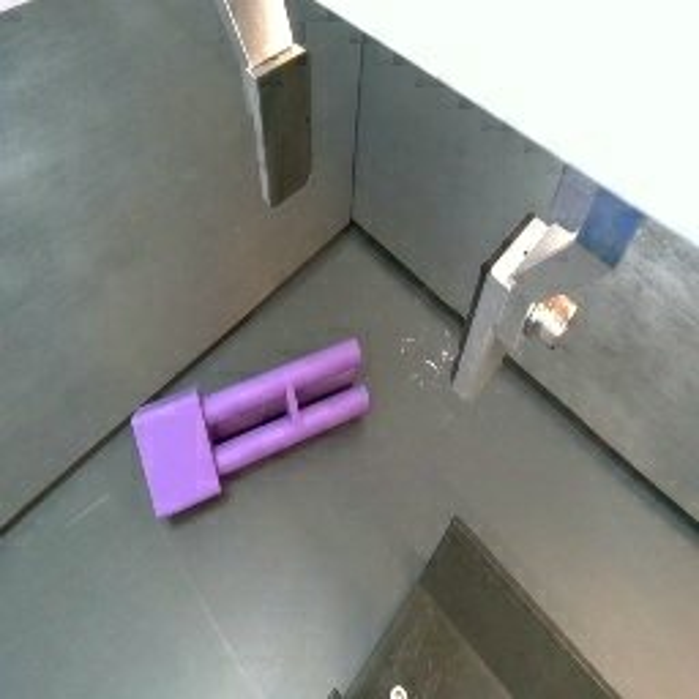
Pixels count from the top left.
camera-to-pixel (184, 279) distance = 13.0 in
camera range to pixel (356, 380) = 13.2 in
distance camera to pixel (296, 211) = 14.8 in
distance pixel (514, 419) to pixel (296, 211) = 8.7 in
d(pixel (329, 173), pixel (296, 298)) = 3.7 in
pixel (329, 173) z-depth = 15.4 in
pixel (296, 298) camera range = 14.7 in
depth reading for pixel (88, 380) = 11.8 in
